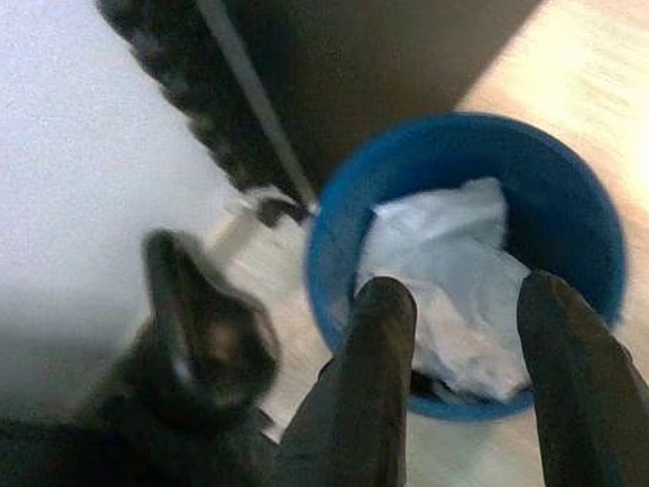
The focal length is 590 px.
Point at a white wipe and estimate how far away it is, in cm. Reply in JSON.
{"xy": [436, 242], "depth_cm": 69.1}
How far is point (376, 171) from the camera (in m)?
0.62
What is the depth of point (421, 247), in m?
0.69
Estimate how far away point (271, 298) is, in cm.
82.5
